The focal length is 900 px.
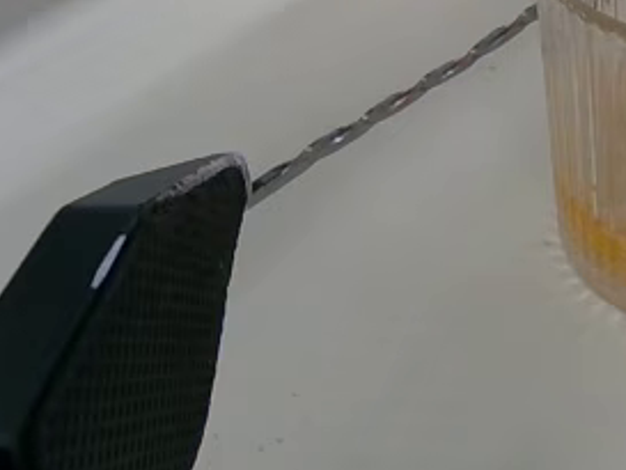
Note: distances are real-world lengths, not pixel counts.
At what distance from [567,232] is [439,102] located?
70 millimetres

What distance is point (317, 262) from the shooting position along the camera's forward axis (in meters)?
0.248

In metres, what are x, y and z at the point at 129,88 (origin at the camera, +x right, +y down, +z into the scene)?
(-0.060, -0.049, 0.309)

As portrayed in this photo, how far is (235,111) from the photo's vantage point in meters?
0.290

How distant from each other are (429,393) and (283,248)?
60mm

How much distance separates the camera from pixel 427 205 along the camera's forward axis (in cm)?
25.1

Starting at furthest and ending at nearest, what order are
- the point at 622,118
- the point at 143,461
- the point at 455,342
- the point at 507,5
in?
1. the point at 507,5
2. the point at 455,342
3. the point at 622,118
4. the point at 143,461

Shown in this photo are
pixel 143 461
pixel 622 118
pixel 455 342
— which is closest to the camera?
pixel 143 461

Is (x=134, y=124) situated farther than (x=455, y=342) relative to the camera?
Yes

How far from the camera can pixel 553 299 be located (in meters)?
0.226

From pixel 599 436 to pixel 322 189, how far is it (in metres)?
0.104

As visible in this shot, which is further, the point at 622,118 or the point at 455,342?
the point at 455,342

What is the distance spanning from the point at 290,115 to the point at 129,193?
0.204 m

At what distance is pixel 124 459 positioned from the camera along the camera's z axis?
0.247 ft

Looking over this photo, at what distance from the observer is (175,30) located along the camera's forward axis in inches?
12.70

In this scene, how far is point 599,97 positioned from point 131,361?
0.409 feet

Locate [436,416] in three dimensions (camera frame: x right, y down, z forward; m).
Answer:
(0.029, 0.041, 0.214)

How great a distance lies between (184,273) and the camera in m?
0.086

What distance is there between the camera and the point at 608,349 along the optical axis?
0.702 ft

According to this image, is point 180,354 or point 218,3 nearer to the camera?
point 180,354

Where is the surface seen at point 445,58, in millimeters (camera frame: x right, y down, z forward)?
(42, -56, 285)

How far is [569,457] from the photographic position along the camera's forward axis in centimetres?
20.1
